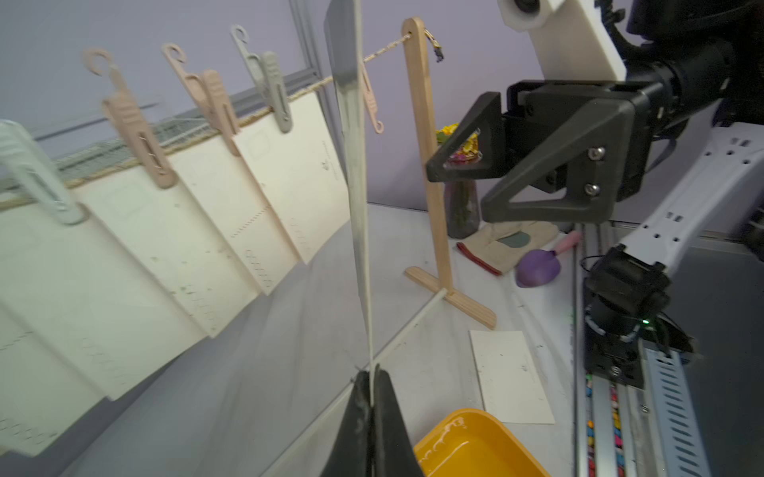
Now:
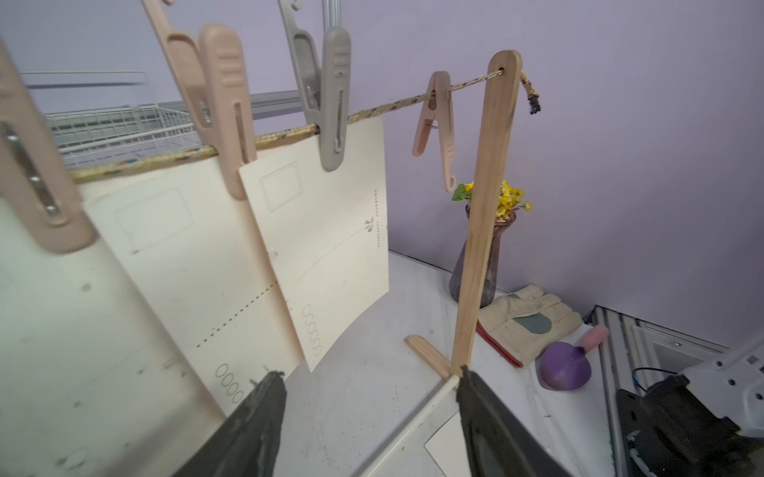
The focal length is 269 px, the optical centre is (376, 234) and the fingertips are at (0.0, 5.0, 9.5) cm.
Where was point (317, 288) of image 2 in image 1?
[300, 207]
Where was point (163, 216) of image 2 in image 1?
[206, 167]
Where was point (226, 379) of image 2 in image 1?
[252, 259]
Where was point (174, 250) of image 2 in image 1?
[213, 184]
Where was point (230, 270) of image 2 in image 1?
[240, 195]
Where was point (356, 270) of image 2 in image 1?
[327, 197]
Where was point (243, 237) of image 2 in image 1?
[243, 176]
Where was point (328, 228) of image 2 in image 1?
[298, 168]
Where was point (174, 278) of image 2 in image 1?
[216, 198]
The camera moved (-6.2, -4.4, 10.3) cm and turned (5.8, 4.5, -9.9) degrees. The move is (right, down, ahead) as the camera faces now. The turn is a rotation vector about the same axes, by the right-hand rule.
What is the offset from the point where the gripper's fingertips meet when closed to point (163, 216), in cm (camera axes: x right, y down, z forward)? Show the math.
Match in image 1: (206, 167)
Lens distortion: small, but non-square pixels can throw off triangulation
Depth by eye ~ 9.8 cm
Right of the camera = (x - centre x) * depth / focal length = (163 - 376) * 9.8 / 269 = -7.8 cm
Down from the camera = (y - centre y) * depth / focal length = (216 - 234) * 9.8 / 269 = -0.7 cm
Offset = (right, down, depth) - fingertips = (-7.8, -0.7, 9.8) - (0.0, 5.0, 9.5) = (-7.8, -5.7, 0.3) cm
Between the fingers? no
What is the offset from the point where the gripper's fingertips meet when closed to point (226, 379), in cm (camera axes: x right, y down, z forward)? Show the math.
Match in image 1: (252, 259)
Lens distortion: small
Without the rotation = (252, 259) rotated by (-5.8, -4.5, 9.9) degrees = (219, 263)
Disparity in y = 263 - 379 = -116 px
Pixels from centre = 263 - 234 = 29 px
Depth = (focal length * move down - pixels from centre * move ahead) / disparity = (269 * (-4.4) - 29 * 10.3) / (-116) = (-1183.6 - 298.7) / (-116) = -1482.3 / (-116) = 12.8 cm
Right of the camera ~ -7.1 cm
Down from the camera ~ 6.5 cm
Offset = (right, down, depth) - fingertips = (-7.1, 6.5, 12.8) - (0.0, 5.0, 9.5) = (-7.1, 1.5, 3.3) cm
Between the fingers? no
